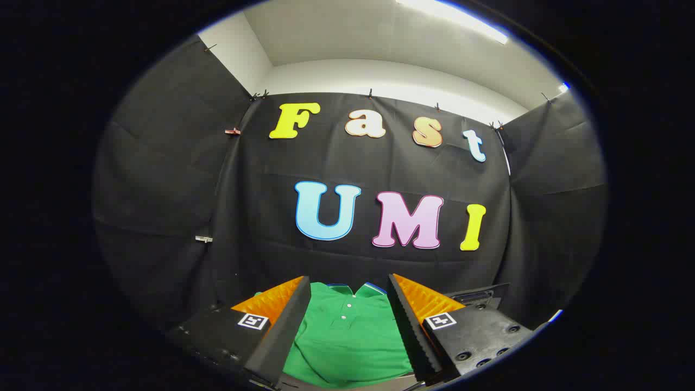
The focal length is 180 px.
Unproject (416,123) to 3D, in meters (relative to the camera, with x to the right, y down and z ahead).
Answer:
(0.433, -0.582, 1.021)

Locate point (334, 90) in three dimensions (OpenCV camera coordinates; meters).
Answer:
(-0.136, -0.942, 1.083)

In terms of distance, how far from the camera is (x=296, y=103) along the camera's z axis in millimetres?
1054

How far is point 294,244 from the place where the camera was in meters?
0.892

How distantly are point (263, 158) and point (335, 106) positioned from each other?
2.075 ft

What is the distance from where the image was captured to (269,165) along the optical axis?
0.968 m

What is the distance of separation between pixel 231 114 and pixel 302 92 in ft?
1.920

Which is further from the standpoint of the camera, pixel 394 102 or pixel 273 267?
pixel 394 102

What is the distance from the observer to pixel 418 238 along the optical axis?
35.04 inches

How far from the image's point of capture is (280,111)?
1040 millimetres

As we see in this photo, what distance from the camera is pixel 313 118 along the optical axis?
3.369 ft

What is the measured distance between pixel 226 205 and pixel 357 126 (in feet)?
3.299

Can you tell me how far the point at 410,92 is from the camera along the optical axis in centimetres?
108.2

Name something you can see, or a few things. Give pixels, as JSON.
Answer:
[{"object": "white ceiling", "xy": [380, 38]}]

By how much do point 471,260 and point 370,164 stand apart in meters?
0.952

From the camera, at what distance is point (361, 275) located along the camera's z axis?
33.73 inches
